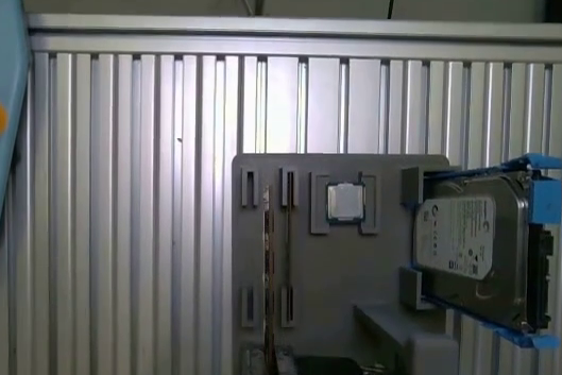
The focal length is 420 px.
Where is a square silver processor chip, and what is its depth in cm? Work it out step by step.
Position in the image: (345, 201)
Edge pixels: (345, 183), (345, 221)
Size in the image = 221 − 183 = 38 px
Real size ≈ 3.5 cm
Distance from the camera = focal length × real size ÷ size in the image = 420 × 3.5 ÷ 38 = 38.7 cm
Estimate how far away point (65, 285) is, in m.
0.402
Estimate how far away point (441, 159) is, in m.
0.398
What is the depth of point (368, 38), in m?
0.397
